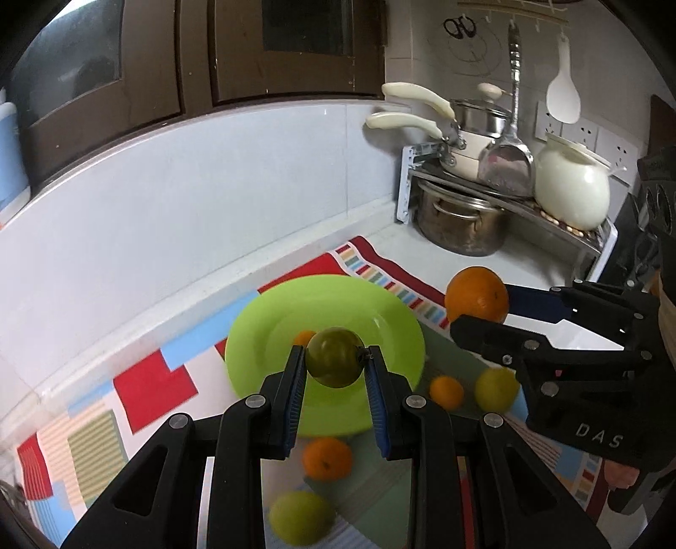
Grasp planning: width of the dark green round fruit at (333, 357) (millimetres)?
About 23 millimetres.

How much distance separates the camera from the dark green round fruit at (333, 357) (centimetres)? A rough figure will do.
About 10 centimetres.

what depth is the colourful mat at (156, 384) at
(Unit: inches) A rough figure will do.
About 9 inches.

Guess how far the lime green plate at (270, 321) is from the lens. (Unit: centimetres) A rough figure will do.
About 31 centimetres.

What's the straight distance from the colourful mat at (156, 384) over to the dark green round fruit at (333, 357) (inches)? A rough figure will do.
About 10 inches.

